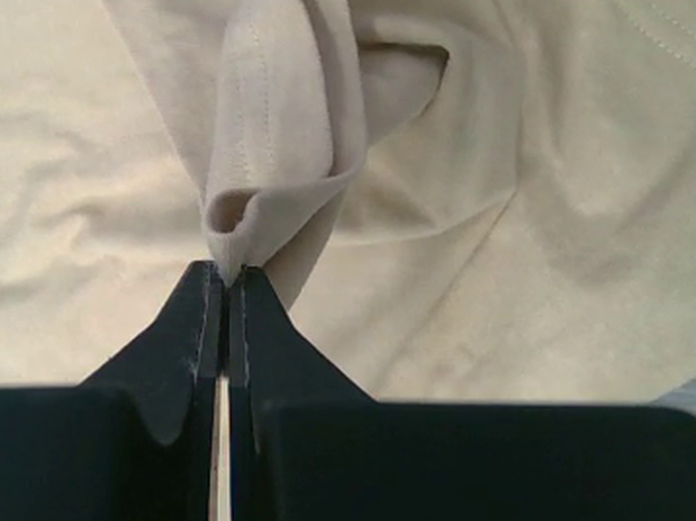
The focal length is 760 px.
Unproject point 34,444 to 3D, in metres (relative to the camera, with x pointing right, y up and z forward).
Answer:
(-0.014, -0.008, 0.032)

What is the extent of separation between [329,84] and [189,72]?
118 millimetres

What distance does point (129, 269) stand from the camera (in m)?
0.303

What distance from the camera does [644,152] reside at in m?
0.238

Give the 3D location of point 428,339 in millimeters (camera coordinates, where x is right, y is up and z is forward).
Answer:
(27, -26, 271)

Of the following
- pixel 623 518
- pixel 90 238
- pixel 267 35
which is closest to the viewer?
pixel 623 518

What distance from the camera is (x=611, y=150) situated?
0.240 metres

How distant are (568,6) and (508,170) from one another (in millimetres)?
52

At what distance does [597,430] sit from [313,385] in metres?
0.053

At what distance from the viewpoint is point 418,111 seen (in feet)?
0.767

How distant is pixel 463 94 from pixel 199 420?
0.182 m

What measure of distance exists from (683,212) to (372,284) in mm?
98

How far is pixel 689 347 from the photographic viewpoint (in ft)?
0.815

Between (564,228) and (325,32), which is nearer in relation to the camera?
(325,32)

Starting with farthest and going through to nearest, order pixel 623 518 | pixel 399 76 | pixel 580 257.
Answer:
pixel 580 257 → pixel 399 76 → pixel 623 518

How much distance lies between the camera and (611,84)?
0.235m

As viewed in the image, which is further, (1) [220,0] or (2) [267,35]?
(1) [220,0]

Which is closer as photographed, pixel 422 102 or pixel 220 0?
pixel 422 102

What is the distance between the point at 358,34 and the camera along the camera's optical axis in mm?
224

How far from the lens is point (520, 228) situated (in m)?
0.253

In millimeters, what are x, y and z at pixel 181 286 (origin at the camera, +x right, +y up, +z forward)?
(-27, -4, 124)

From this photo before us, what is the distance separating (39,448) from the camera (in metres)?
0.032

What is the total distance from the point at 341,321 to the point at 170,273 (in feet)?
0.240
